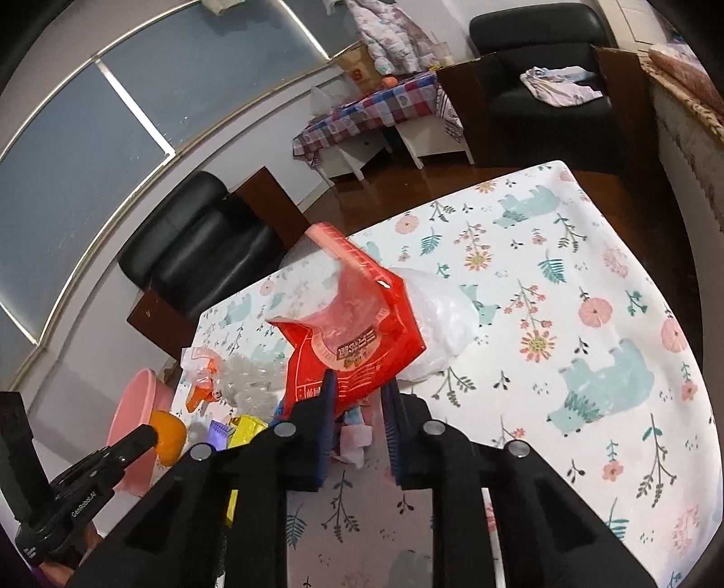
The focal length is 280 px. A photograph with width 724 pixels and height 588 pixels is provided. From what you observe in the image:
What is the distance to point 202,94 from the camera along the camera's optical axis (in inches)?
48.75

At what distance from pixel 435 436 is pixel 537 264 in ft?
0.490

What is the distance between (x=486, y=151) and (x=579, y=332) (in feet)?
4.217

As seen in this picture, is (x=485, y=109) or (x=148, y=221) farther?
(x=148, y=221)

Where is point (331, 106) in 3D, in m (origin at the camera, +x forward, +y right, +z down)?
(1.530, -0.197, -1.366)

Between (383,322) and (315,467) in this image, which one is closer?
(315,467)

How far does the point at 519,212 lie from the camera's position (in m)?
0.197

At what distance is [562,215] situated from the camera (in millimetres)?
169

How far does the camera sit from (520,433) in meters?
0.111

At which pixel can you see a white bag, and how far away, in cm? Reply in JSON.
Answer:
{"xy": [435, 321], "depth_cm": 14.5}

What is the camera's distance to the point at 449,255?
8.40 inches

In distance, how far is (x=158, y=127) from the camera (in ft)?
3.714

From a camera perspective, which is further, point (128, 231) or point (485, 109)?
point (128, 231)

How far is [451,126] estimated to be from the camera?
1050 millimetres

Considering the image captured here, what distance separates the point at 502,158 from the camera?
40.51 inches

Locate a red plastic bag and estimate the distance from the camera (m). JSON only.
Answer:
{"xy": [358, 335], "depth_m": 0.133}

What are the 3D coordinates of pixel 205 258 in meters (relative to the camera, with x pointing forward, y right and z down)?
(1.343, -0.855, -0.270)

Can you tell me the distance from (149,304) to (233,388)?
1012 millimetres

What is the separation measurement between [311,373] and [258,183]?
1168 mm
